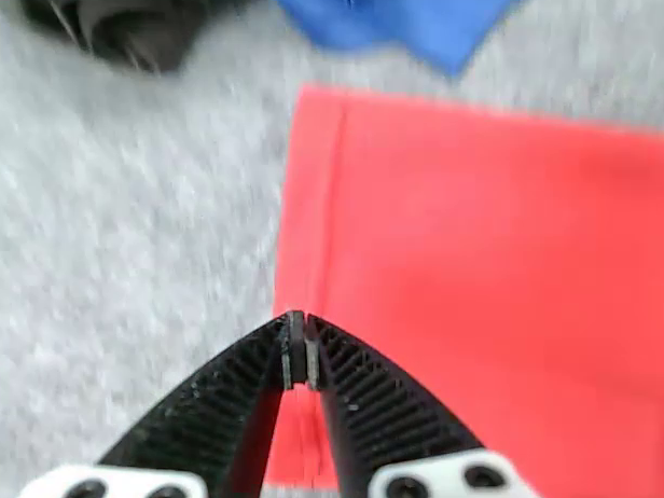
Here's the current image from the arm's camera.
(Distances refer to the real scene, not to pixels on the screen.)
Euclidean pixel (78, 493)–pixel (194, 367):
12 centimeters
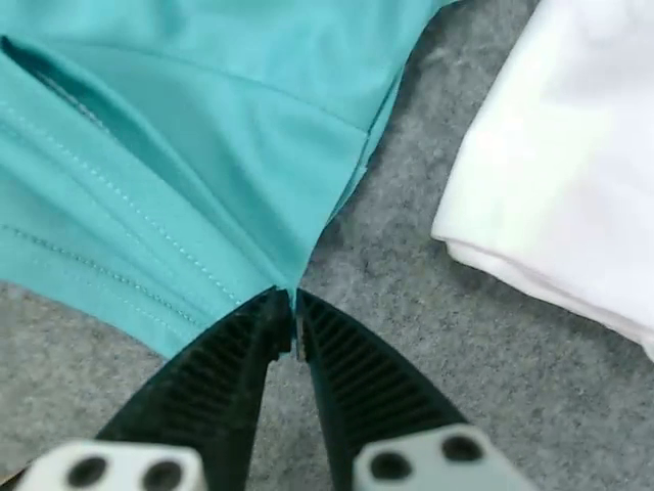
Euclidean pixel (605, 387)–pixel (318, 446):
13 centimeters
